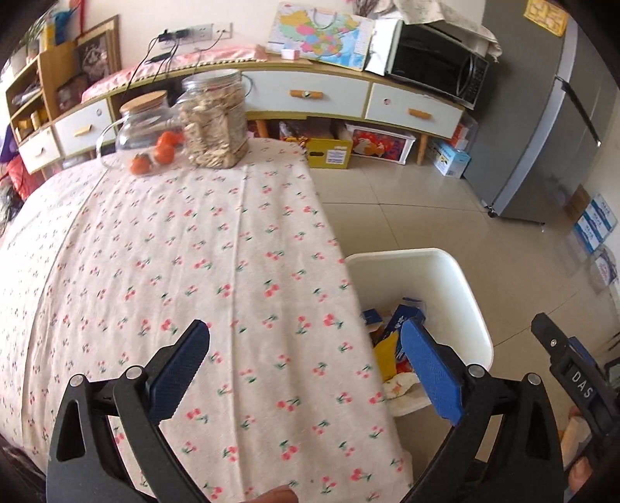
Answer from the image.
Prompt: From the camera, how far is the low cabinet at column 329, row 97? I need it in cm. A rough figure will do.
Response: about 75 centimetres

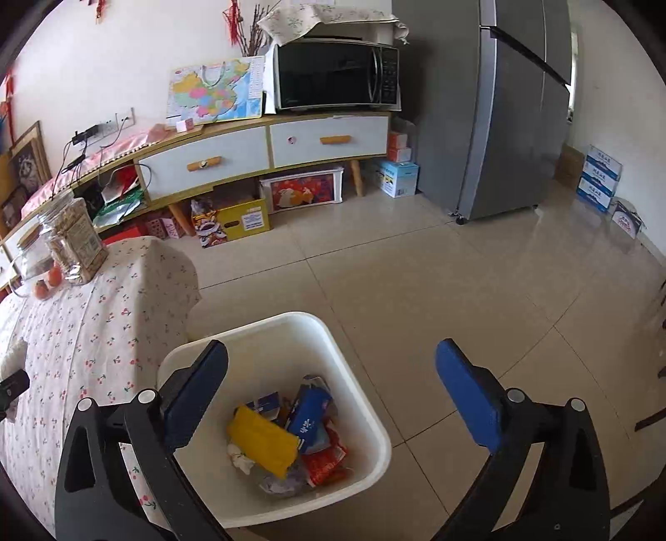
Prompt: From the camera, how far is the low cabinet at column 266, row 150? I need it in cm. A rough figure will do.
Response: about 82 centimetres

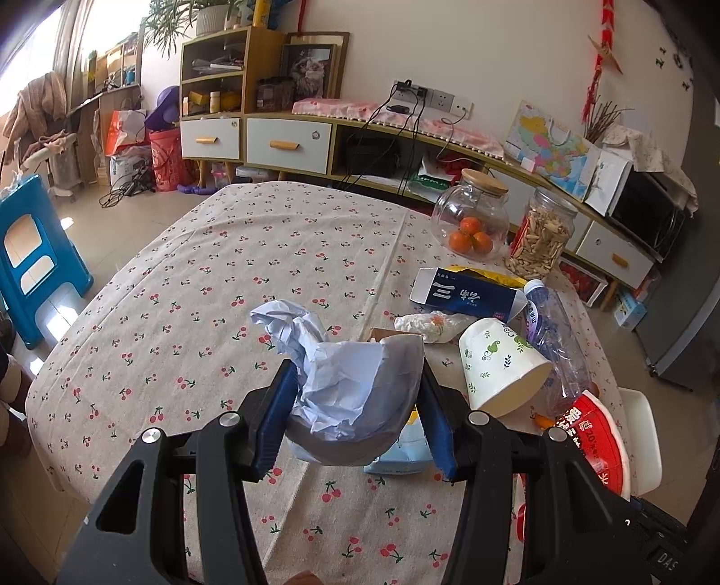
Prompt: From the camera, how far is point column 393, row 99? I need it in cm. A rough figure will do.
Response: about 93 centimetres

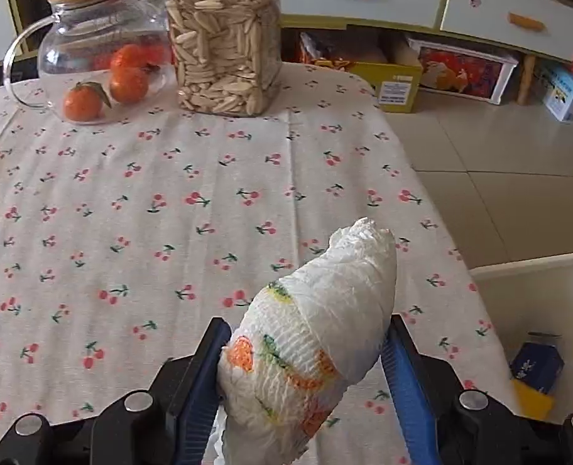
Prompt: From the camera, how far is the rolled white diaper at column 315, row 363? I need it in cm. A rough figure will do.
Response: about 9 centimetres

